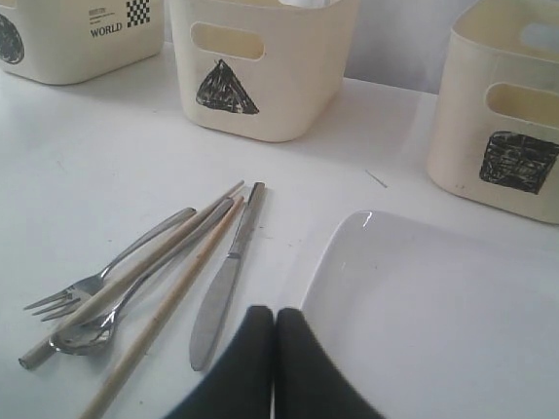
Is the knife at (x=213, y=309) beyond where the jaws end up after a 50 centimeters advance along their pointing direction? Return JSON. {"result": false}
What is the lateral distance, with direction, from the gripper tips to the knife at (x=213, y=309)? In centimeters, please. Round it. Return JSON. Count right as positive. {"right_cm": -4}
